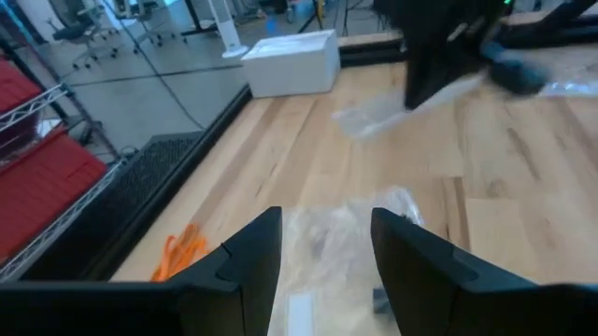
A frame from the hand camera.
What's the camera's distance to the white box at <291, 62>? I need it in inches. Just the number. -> 20.7
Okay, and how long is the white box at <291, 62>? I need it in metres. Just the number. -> 0.179
